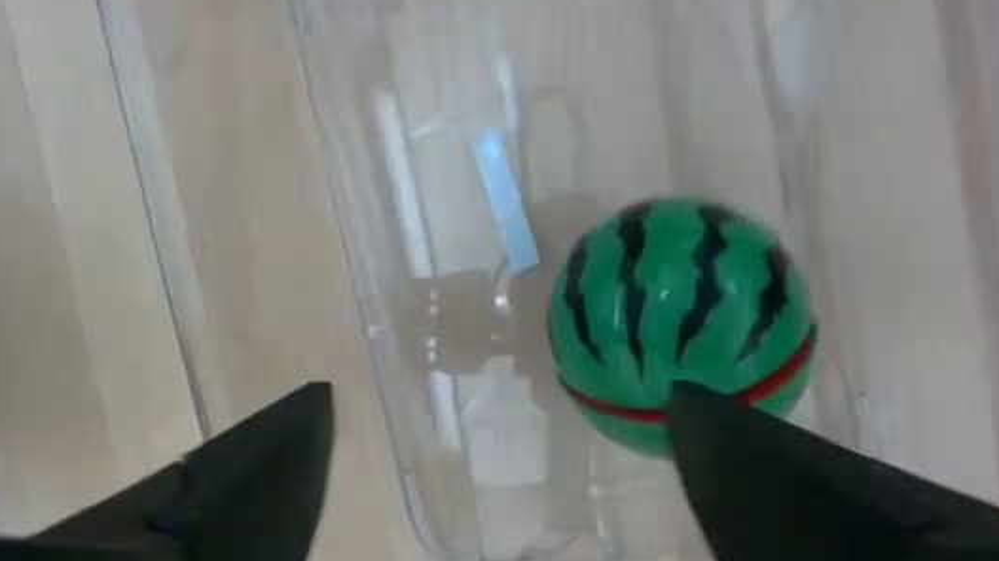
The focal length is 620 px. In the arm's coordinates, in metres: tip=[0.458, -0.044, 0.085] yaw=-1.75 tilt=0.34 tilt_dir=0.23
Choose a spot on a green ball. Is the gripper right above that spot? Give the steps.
Green ball: pixel (679, 304)
Where the gripper would land: (522, 356)
Offset right in the image ≈ 0.035 m
Offset up in the image ≈ 0.019 m
Image right, in the arm's axes = (cos(yaw), sin(yaw)) = (cos(-1.75), sin(-1.75)) = (-0.178, -0.984)
Image up, in the arm's axes = (-sin(yaw), cos(yaw)) = (0.984, -0.178)
Move = offset right × image right + offset up × image up = 0.035 × (-0.178, -0.984) + 0.019 × (0.984, -0.178) = (0.012, -0.038) m
Target = tip + move = (0.458, -0.044) + (0.012, -0.038) = (0.470, -0.082) m
Distance to move = √(0.012² + (-0.038)²) = 0.040 m
Lined up (within 0.02 m)? 0.040 ≥ 0.02, so no
